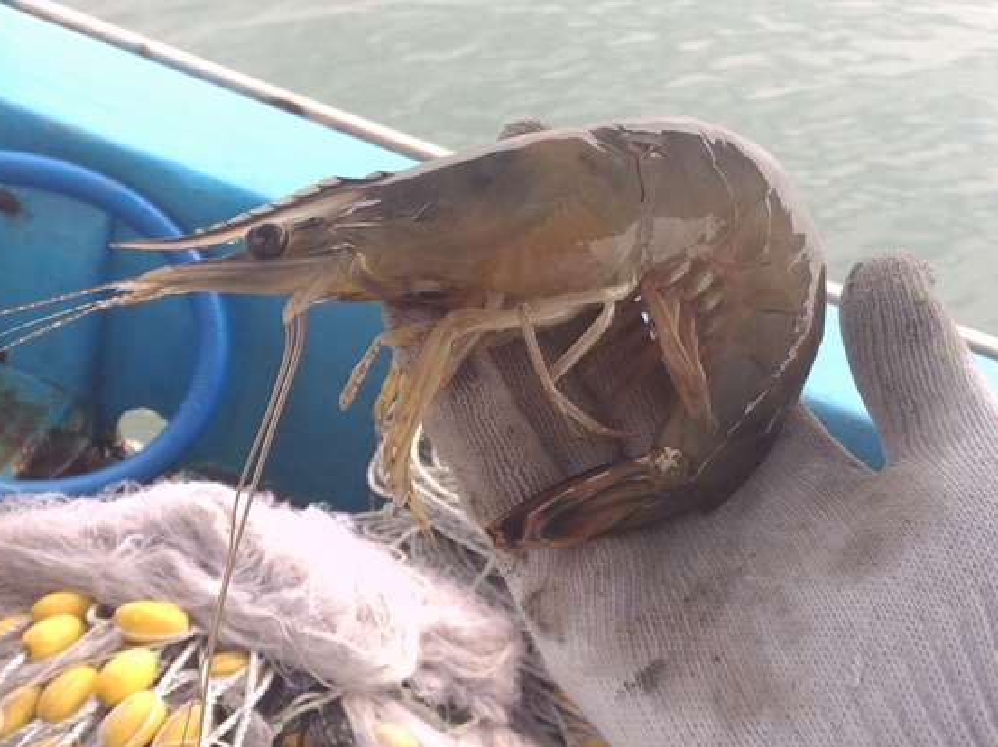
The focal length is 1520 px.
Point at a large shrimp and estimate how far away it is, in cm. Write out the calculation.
Location: (553, 266)
Edges: (125, 244), (818, 331)
Size in the image = sqrt((818 - 125)^2 + (331 - 244)^2) = 698 px
Real size ≈ 17.5 cm
Depth = focal length * real size / size in the image = 1520 * 17.5 / 698 = 38.1 cm
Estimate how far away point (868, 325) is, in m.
0.362
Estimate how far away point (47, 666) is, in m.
0.367
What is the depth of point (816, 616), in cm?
33.7
